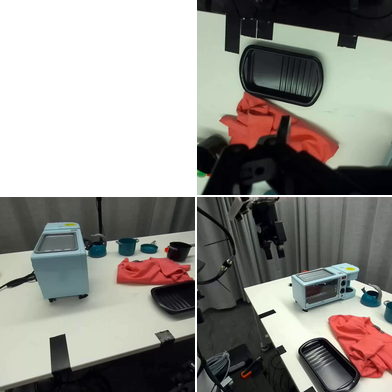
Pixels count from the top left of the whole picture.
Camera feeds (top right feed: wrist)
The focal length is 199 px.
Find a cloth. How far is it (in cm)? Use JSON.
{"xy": [303, 132], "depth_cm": 62.4}
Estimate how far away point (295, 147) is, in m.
0.623
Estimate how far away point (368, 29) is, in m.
1.264
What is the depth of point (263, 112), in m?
0.626
